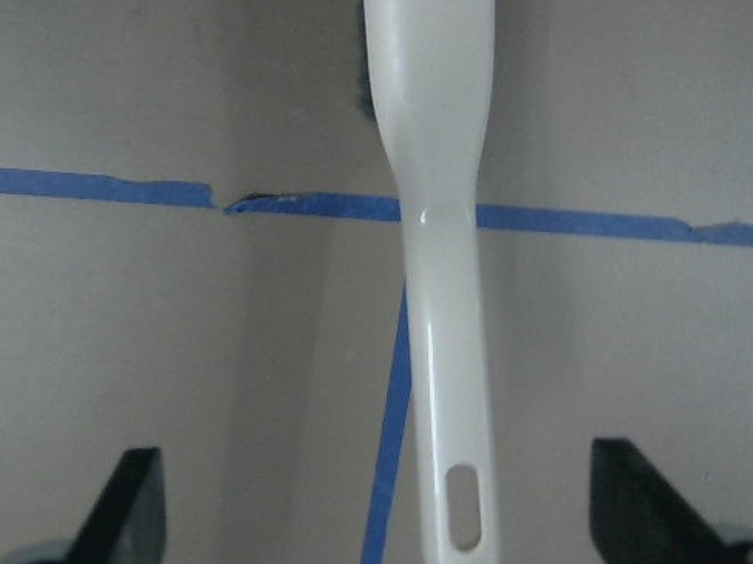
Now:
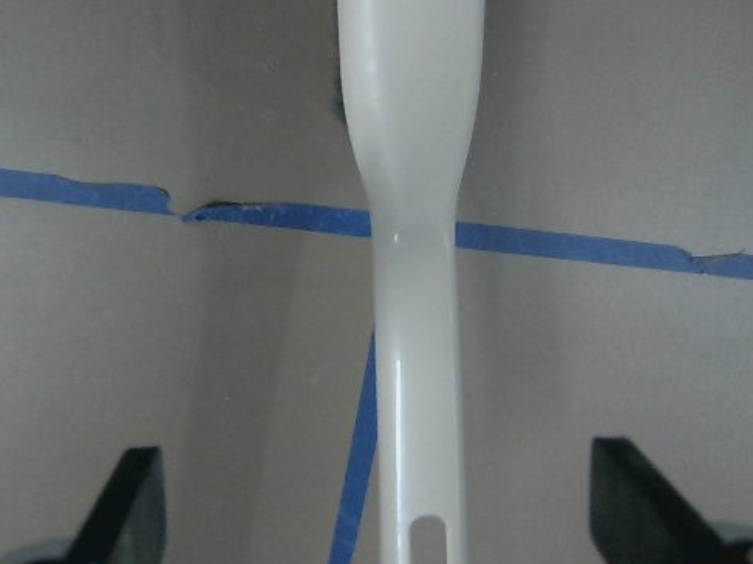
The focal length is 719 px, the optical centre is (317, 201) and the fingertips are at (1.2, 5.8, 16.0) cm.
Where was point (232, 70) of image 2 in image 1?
[266, 74]
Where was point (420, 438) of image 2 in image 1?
[456, 394]
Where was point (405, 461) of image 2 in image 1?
[439, 415]
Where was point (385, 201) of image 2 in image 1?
[415, 185]
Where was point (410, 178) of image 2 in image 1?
[436, 164]
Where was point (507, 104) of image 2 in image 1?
[516, 94]
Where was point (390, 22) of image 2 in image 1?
[413, 26]
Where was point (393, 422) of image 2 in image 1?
[426, 383]
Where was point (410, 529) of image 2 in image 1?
[446, 476]
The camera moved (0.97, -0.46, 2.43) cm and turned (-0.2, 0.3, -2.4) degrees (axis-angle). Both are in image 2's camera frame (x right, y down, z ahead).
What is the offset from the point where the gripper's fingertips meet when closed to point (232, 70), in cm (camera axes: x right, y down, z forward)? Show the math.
Same point in image 1: (266, 74)
Lens distortion: small
Corrected for the turn = (266, 74) rotated by (0.2, -0.3, 2.4) degrees = (268, 69)
Shift in x = 268 - 232 = 36 px
Pixels from centre = 268 - 317 = -49 px
Depth = (focal length * move right - pixels from centre * move ahead) / shift = (719 * 0.97 - (-49) * 2.43) / 36 = (697.43 - (-119.07)) / 36 = 816.5 / 36 = 22.7 cm
Right of the camera = (x - centre x) * depth / focal length = (232 - 317) * 22.7 / 719 = -2.7 cm
Down from the camera = (y - centre y) * depth / focal length = (70 - 201) * 22.7 / 719 = -4.1 cm
Offset = (right, down, depth) - fingertips = (-2.7, -4.1, 22.7) - (1.2, 5.8, 16.0) = (-3.9, -9.9, 6.7) cm
Would closing now pinch that exact spot? no
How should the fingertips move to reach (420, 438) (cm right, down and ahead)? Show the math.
Same point in image 1: (456, 394)
Lens distortion: small
Corrected for the turn = (456, 394) rotated by (0.2, -0.3, 2.4) degrees = (444, 397)
Shift in y = 397 - 438 = -41 px
Pixels from centre = 397 - 201 = 196 px
Depth = (focal length * move down - pixels from centre * move ahead) / shift = (719 * (-0.46) - 196 * 2.43) / (-41) = (-330.74 - 476.28) / (-41) = -807.02 / (-41) = 19.7 cm
Right of the camera = (x - centre x) * depth / focal length = (420 - 317) * 19.7 / 719 = 2.8 cm
Down from the camera = (y - centre y) * depth / focal length = (438 - 201) * 19.7 / 719 = 6.5 cm
Offset = (right, down, depth) - fingertips = (2.8, 6.5, 19.7) - (1.2, 5.8, 16.0) = (1.6, 0.7, 3.7) cm
Would closing now pinch that exact spot? no
